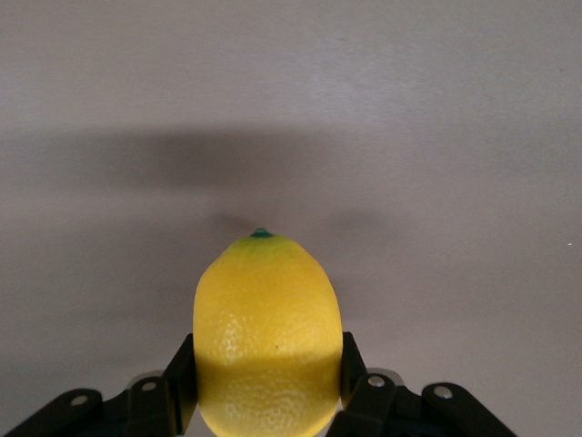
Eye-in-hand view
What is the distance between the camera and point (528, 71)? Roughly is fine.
18 cm
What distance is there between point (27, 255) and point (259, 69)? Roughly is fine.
16 cm
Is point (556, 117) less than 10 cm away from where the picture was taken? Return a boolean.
False
